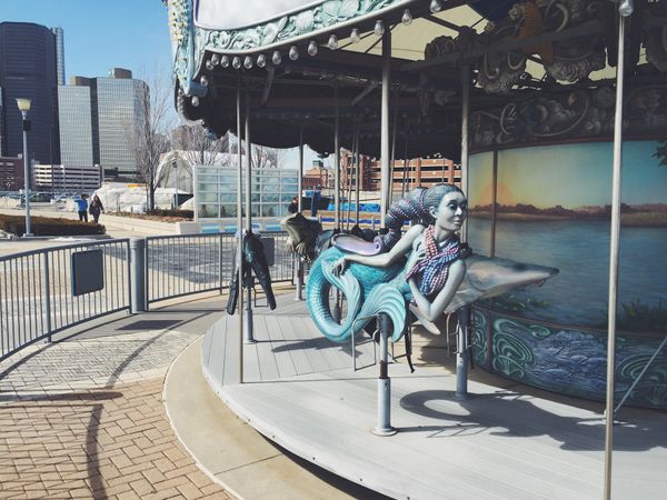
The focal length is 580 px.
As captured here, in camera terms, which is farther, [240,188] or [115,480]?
[240,188]

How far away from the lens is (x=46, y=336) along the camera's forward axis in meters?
8.79

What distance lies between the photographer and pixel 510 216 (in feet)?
22.2

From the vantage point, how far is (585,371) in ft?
20.2

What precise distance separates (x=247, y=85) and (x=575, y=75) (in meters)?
3.70

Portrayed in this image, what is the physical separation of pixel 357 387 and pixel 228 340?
254 centimetres

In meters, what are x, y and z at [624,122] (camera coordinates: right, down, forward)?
(2.92, -1.28, 5.82)

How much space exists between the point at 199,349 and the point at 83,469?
3513mm

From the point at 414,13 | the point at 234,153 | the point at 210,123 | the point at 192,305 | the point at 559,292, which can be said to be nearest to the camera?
the point at 414,13

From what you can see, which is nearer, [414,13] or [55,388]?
[414,13]

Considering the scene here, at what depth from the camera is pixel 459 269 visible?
4.71 m

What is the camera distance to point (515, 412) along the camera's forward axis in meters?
5.61

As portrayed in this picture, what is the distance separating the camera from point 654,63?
5.14 m

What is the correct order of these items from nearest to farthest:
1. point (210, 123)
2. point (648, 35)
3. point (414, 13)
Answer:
point (414, 13) < point (648, 35) < point (210, 123)

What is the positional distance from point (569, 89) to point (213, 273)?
1143 centimetres

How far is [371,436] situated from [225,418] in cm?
185

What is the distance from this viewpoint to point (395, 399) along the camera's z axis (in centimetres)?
596

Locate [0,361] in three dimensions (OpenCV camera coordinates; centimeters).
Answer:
(-437, 147, 760)

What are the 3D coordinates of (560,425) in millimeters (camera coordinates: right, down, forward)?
(2076, 1599, 5289)

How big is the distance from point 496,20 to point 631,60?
2.48 m

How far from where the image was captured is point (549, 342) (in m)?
6.39

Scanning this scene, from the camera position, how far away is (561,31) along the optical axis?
15.9 feet
